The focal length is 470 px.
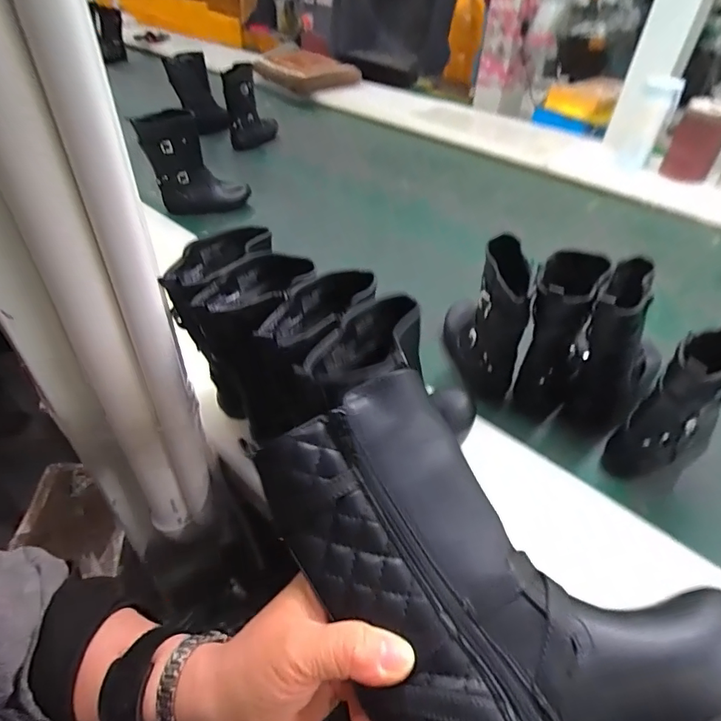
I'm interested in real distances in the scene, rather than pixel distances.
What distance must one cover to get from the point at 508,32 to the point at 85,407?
1.61m

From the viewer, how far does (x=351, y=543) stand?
24.6cm

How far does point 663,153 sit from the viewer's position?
116.1cm

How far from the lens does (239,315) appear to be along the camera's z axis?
383 mm

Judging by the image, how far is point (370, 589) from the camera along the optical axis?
0.24m

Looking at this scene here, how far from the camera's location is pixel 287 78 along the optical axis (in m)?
1.76

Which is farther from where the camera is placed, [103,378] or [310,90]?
[310,90]

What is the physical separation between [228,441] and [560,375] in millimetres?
414

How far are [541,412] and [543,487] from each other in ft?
0.51

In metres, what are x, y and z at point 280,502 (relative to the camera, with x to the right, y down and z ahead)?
(-0.044, 0.078, 0.259)

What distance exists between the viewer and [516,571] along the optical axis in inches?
9.04

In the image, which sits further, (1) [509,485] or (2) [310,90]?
(2) [310,90]

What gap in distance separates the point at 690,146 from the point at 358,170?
2.617 ft

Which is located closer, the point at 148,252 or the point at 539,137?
the point at 148,252

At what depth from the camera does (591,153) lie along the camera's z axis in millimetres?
1315

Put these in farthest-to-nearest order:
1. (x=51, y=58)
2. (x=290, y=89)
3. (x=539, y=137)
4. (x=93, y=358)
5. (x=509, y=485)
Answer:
(x=290, y=89) → (x=539, y=137) → (x=509, y=485) → (x=93, y=358) → (x=51, y=58)

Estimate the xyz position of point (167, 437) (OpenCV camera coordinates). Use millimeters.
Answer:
(-194, 77, 472)

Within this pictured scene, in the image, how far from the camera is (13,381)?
160.7 centimetres

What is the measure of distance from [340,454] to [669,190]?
1299mm

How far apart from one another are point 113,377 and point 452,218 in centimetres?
98.5

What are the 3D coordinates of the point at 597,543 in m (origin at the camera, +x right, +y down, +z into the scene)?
(0.235, 0.182, 0.471)

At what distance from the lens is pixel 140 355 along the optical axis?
0.43 meters

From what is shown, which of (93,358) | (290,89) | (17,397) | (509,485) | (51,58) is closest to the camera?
(51,58)
